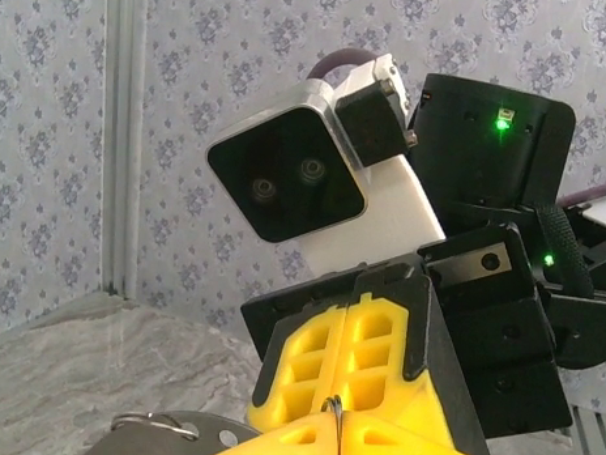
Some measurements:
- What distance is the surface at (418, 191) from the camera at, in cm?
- It's 17.1 centimeters away.
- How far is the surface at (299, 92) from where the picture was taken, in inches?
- 6.4 inches or so.
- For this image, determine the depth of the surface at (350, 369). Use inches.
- Looks like 5.1 inches.
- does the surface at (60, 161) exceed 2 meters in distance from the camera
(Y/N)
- N
